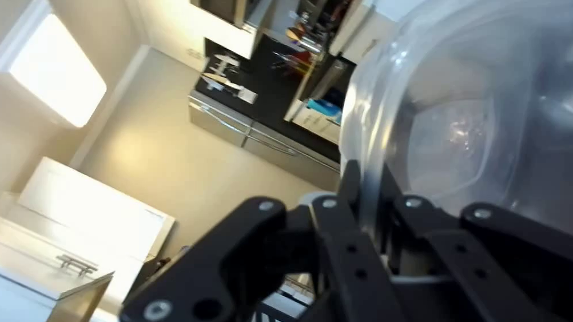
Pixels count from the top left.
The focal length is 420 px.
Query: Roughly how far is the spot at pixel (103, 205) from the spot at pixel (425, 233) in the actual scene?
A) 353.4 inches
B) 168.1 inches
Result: B
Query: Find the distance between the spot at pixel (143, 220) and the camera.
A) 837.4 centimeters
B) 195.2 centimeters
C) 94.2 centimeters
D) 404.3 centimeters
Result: D
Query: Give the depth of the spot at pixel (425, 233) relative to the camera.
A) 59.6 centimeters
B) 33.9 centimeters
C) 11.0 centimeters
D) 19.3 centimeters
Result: C
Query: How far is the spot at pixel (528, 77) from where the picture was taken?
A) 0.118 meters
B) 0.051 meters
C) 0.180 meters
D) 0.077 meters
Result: C
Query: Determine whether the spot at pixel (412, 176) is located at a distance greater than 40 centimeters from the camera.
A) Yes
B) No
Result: B
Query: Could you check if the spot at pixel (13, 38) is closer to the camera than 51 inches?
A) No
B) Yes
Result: A
